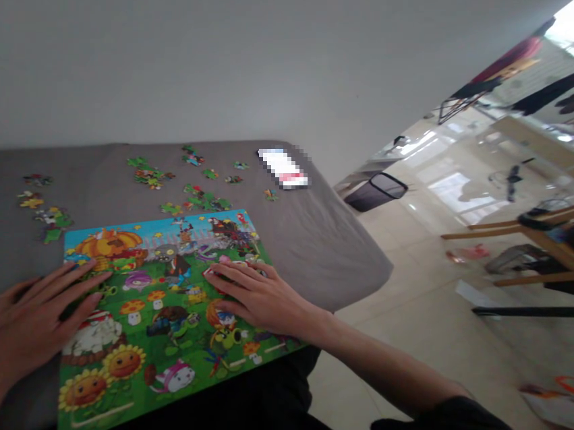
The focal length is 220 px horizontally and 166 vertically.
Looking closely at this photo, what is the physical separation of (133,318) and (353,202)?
1.466 metres

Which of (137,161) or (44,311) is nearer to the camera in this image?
(44,311)

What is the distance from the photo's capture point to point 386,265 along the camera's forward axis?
0.478 metres

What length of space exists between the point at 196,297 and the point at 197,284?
0.075 feet

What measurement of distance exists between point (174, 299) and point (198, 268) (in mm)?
65

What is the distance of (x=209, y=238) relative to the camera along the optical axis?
0.353m

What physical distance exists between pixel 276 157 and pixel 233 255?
1.144 ft

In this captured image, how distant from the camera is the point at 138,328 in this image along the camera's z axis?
0.239 m

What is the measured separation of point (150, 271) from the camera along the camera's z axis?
281 millimetres

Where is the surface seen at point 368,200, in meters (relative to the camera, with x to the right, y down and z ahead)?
(0.480, -0.119, 1.493)

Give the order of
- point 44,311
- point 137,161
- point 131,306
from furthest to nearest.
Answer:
1. point 137,161
2. point 131,306
3. point 44,311

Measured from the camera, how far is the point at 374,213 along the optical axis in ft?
5.311

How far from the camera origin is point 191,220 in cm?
35.7

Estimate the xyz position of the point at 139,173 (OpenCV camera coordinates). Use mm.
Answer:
(-283, -108, 362)

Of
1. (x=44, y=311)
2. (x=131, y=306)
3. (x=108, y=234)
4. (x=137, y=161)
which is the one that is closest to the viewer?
(x=44, y=311)

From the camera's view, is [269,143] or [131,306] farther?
[269,143]

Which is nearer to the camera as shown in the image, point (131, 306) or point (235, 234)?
point (131, 306)

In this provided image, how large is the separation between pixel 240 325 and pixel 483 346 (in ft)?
4.935

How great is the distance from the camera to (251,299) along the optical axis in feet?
0.926

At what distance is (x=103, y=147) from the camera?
1.177 feet

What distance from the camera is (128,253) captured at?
0.922 feet

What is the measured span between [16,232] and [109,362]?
0.847ft

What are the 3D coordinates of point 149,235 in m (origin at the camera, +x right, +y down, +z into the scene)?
(-0.221, 0.044, 0.310)
